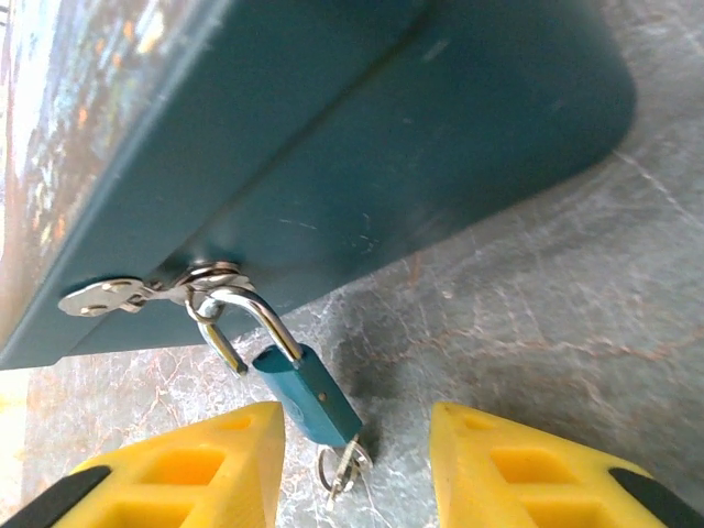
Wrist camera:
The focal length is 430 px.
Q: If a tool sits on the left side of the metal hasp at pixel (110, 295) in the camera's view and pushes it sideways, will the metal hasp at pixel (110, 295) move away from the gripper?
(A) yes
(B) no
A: B
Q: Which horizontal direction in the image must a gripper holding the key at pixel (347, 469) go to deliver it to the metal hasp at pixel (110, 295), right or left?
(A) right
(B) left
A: B
